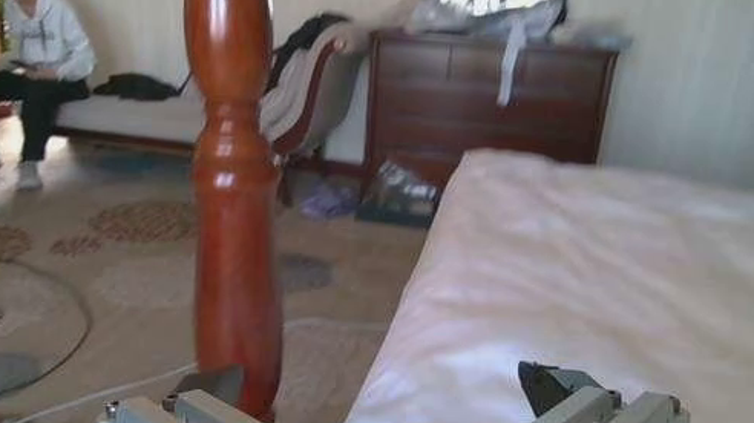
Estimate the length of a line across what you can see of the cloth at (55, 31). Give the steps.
True size ≈ 40.2 cm
Opposite edges: (8, 27), (86, 35)
Apparent size = sqrt((86 - 8)^2 + (35 - 27)^2) = 78 px
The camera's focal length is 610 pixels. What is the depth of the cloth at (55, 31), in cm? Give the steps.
Depth = focal length * true size / apparent size = 610 * 40.2 / 78 = 314.4 cm
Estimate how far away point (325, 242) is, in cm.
270.5
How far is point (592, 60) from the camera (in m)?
2.828
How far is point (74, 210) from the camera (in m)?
2.884
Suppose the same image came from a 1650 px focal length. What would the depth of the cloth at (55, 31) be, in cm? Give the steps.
Depth = focal length * true size / apparent size = 1650 * 40.2 / 78 = 850.4 cm
